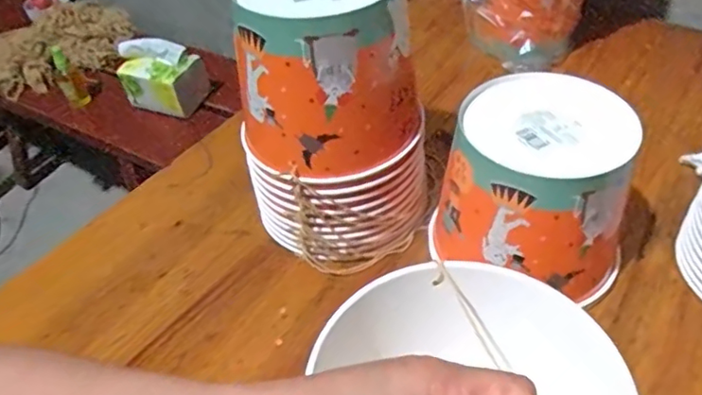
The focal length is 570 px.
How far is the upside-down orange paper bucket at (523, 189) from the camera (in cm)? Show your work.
Opposite edges: (568, 74), (518, 271)
Actual span ≈ 16.7 cm
Span in the image = √((568 - 518)² + (271 - 74)²) = 203 px
Depth = focal length × actual span / span in the image = 570 × 16.7 / 203 = 46.9 cm
